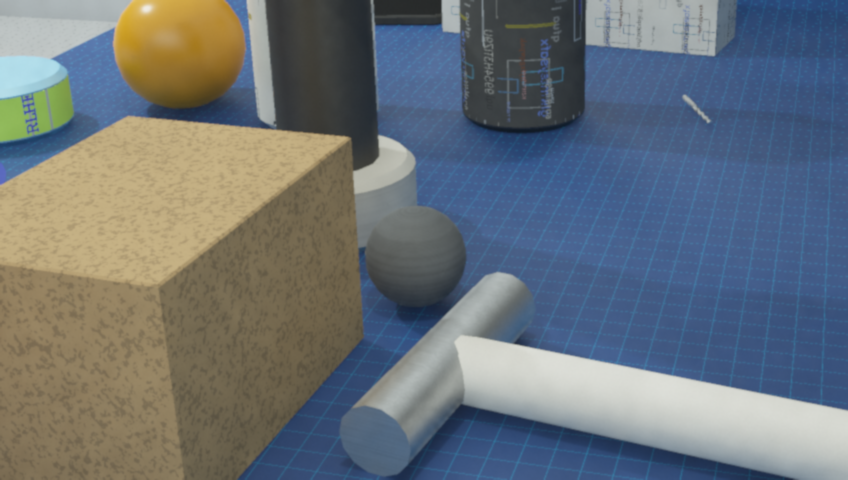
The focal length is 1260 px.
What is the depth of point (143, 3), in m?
0.771
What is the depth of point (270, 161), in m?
0.455
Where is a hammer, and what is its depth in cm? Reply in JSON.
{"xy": [578, 398], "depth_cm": 42.8}
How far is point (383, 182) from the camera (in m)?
0.583
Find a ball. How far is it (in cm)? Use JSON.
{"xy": [415, 256], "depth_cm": 51.1}
